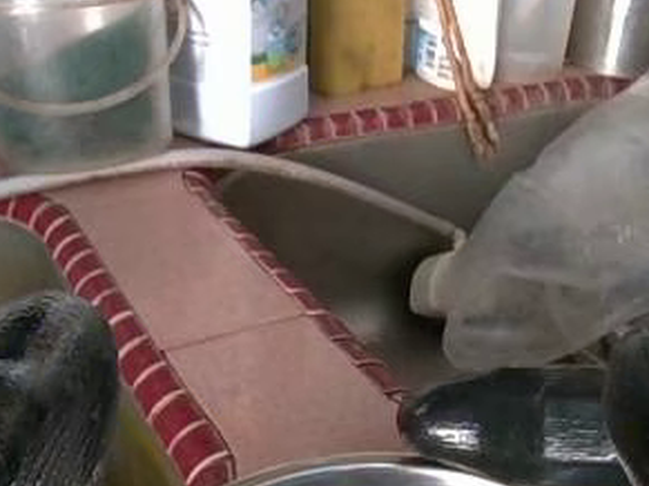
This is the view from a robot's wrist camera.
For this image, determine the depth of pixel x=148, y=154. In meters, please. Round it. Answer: It's 0.49 m away.
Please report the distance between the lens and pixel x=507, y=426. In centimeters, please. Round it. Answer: 23 cm, roughly.
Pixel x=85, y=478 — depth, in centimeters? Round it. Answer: I'd estimate 9 cm.
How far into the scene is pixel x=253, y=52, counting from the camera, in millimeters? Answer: Somewhere near 511 mm.
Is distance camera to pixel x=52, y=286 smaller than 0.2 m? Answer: nope
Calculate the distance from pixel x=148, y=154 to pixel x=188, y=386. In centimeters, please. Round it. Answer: Looks like 20 cm.
